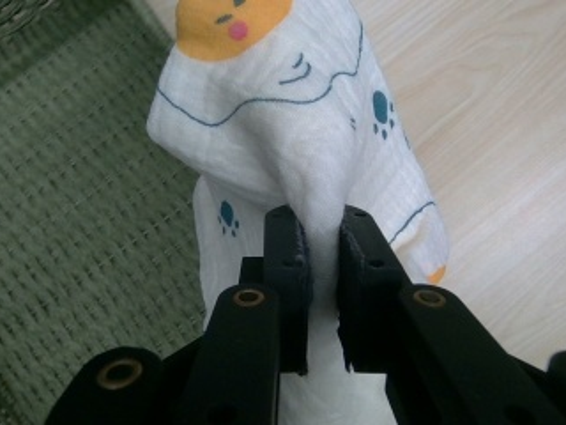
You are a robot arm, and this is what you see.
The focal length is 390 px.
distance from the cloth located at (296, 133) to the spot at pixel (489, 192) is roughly 9.9 inches
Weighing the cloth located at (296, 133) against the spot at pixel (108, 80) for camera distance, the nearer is the cloth located at (296, 133).
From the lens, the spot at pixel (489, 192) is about 11.7 inches away.
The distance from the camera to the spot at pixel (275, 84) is 4.2 inches.
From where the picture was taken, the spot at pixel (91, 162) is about 11.5 inches away.
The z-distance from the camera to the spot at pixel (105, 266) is 11.5 inches.
